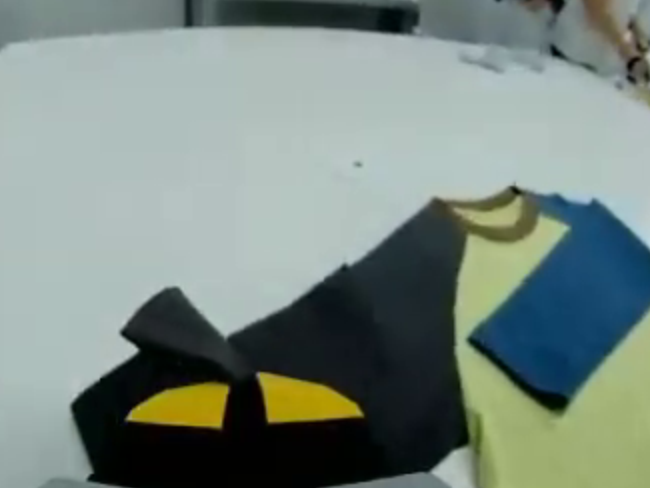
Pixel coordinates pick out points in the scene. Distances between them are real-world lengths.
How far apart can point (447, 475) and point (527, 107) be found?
0.709 m

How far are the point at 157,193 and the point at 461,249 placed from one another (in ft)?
0.838

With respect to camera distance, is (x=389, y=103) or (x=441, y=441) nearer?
(x=441, y=441)

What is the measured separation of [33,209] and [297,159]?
251mm

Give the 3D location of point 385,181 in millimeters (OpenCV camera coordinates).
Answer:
(59, -60, 409)

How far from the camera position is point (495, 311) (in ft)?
0.945

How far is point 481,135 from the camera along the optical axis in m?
0.551

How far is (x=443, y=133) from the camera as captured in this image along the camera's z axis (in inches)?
20.84

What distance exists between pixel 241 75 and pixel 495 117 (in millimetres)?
405

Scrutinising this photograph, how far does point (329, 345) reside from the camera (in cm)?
24.8

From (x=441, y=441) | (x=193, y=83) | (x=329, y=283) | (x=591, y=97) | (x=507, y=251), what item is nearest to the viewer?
(x=441, y=441)

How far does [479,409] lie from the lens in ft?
0.739

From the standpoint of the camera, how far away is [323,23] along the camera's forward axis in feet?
8.059

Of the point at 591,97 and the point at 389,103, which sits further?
the point at 591,97

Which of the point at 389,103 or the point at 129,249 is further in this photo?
the point at 389,103

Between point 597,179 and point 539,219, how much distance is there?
0.226 meters

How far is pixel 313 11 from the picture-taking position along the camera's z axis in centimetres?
236.5

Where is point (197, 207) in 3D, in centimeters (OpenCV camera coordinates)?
(-10.2, -2.9, 32.7)

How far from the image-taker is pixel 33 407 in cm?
17.2

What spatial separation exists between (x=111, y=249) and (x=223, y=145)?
0.181 m

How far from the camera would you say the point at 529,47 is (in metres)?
1.386

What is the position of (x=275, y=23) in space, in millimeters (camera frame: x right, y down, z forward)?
(-264, -1329, 2314)

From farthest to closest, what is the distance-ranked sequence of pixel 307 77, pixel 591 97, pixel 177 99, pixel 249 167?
pixel 591 97 > pixel 307 77 > pixel 177 99 > pixel 249 167
